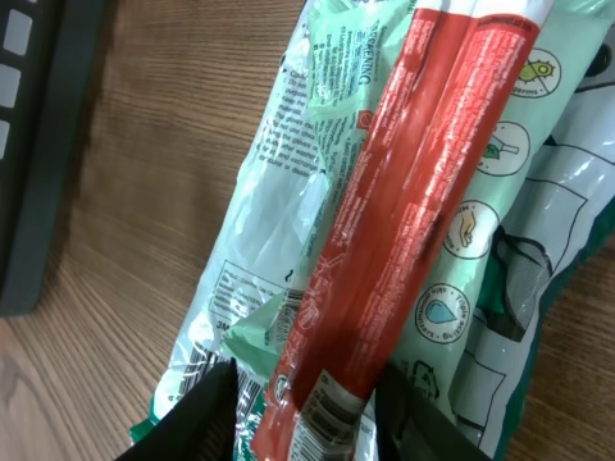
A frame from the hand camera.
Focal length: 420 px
In this picture, how far from the camera is the long red strip @ <414, 192>? Tell me briefly.
About 3.4 inches.
Taking depth into account, what's the distance between the long red strip @ <414, 192> and the point at <288, 363>? Tell me briefly.
Just about 1.9 inches.
what is distance of the point at <575, 68> to the camera
Tell me briefly.
Its depth is about 3.6 inches.
